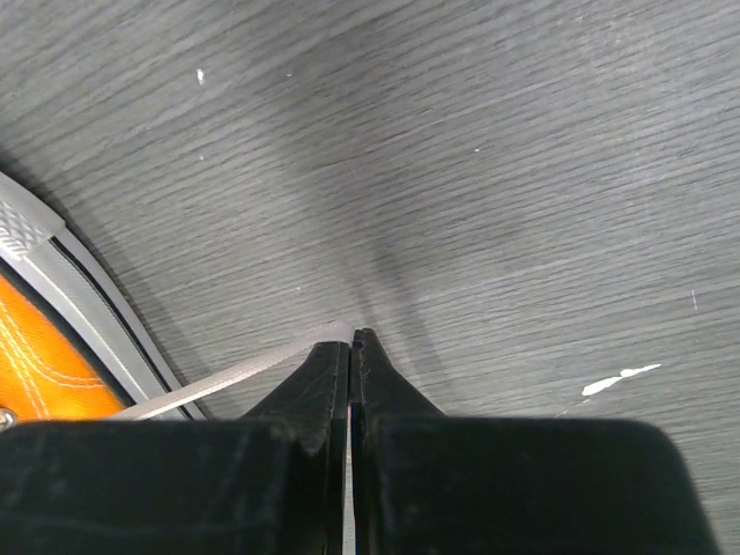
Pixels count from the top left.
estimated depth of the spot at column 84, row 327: 0.17 metres
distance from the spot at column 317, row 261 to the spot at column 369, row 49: 0.07 metres
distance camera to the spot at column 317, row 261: 0.17 metres
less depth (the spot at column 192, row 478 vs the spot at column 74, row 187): the spot at column 192, row 478
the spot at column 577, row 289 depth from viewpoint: 0.16 metres
